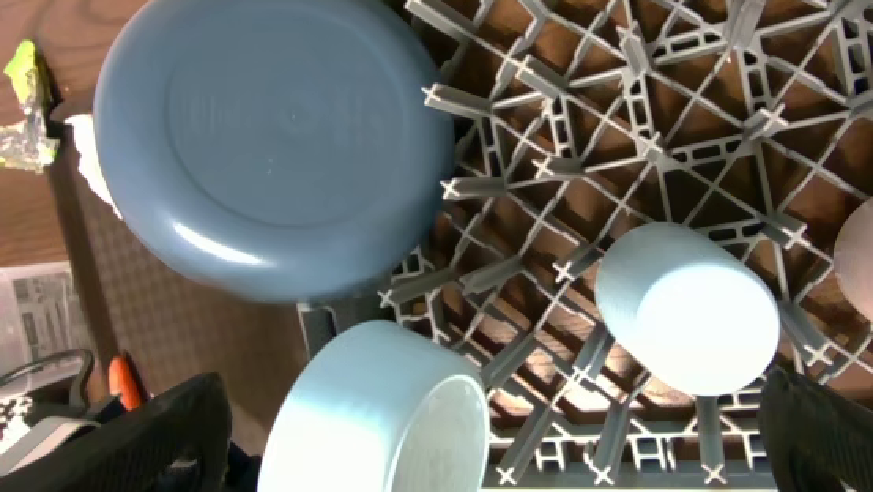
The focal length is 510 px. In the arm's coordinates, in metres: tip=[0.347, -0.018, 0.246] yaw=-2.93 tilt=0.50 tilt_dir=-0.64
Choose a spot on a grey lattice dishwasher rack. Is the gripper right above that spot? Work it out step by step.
Grey lattice dishwasher rack: at (579, 454)
Going straight down, the gripper lands at: (614, 279)
Error right in the picture ≈ -0.032 m
Error up in the picture ≈ -0.139 m
Picture right, in the arm's axes = (cos(yaw), sin(yaw)) = (cos(-2.93), sin(-2.93)) = (-0.978, -0.210)
Picture up, in the arm's axes = (-sin(yaw), cos(yaw)) = (0.210, -0.978)
Move = error right × picture right + error up × picture up = -0.032 × (-0.978, -0.210) + (-0.139) × (0.210, -0.978) = (0.002, 0.143) m
Goal = tip + move = (0.347, -0.018) + (0.002, 0.143) = (0.349, 0.125) m
Length of the move = √(0.002² + 0.143²) = 0.143 m
Lined up (within 0.02 m)? 0.143 ≥ 0.02, so no
